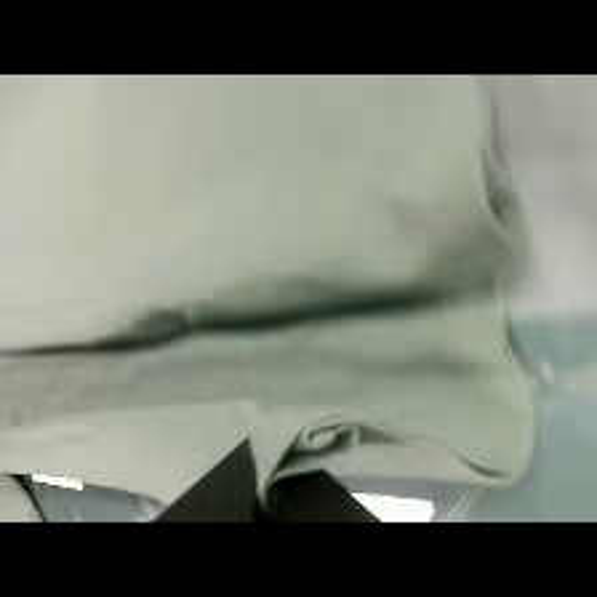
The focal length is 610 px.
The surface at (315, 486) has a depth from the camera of 15.0 centimetres.
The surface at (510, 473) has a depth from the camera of 22.6 centimetres.
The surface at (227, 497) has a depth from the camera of 14.4 centimetres.
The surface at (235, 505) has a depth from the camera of 14.0 centimetres.
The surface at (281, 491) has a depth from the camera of 15.7 centimetres.
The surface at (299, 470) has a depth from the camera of 16.1 centimetres.
